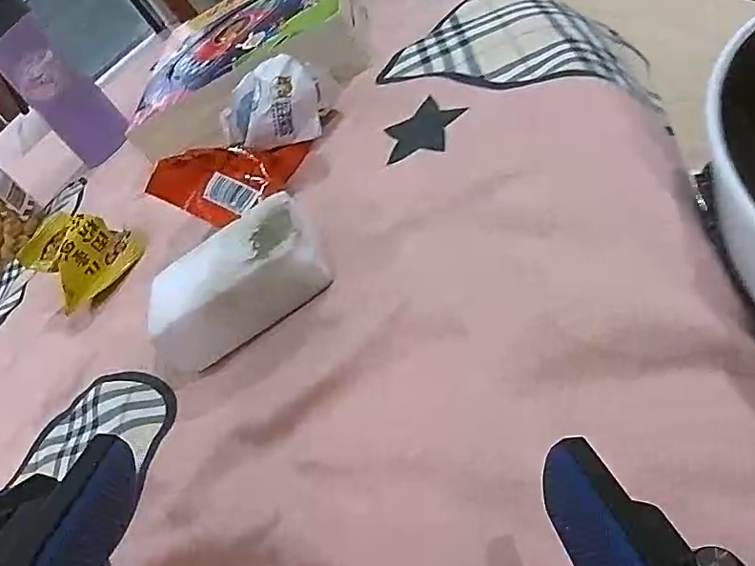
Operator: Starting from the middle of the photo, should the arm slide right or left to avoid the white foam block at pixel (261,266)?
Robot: right
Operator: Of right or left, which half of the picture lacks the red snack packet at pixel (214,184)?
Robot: right
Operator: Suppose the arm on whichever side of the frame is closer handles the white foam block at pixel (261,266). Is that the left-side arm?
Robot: yes
